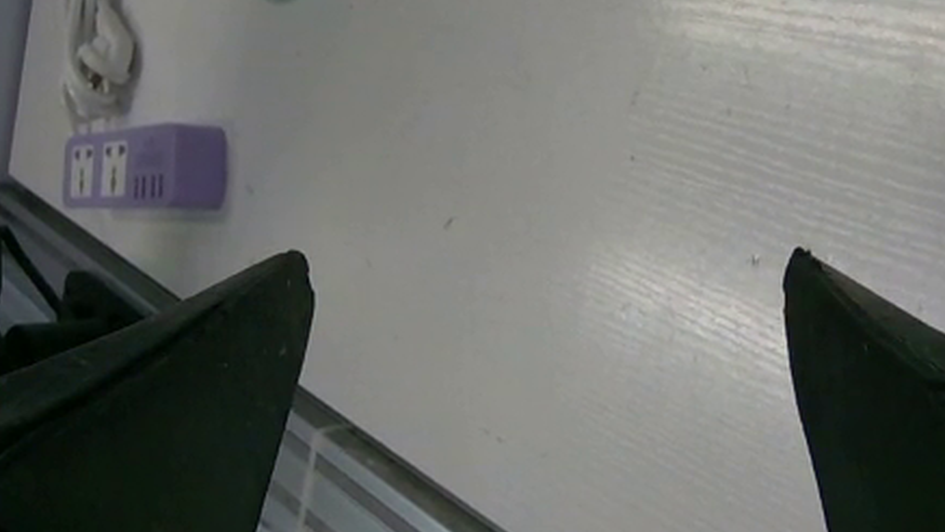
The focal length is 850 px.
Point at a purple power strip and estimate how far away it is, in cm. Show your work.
Position in the image: (163, 165)
Opposite edges: (144, 128), (144, 208)
Size in the image = 208 - 128 = 80 px
Physical size ≈ 4.7 cm
Distance from the camera = focal length × physical size / size in the image = 850 × 4.7 / 80 = 49.9 cm
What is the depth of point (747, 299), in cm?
27.7
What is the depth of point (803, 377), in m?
0.14
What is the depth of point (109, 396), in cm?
8.6
